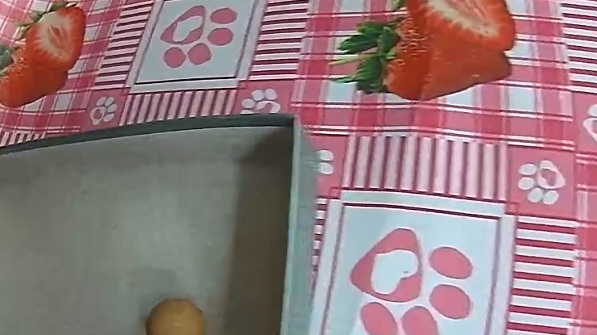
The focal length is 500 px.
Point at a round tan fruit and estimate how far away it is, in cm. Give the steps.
Position in the image: (175, 324)
Opposite edges: (146, 330), (203, 330)
Apparent size = 203 - 146 = 57 px
True size ~ 2.2 cm
Distance from the camera = focal length * true size / apparent size = 500 * 2.2 / 57 = 19.3 cm
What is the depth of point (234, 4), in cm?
25.4
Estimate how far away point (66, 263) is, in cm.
24.2
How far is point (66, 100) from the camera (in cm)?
28.7
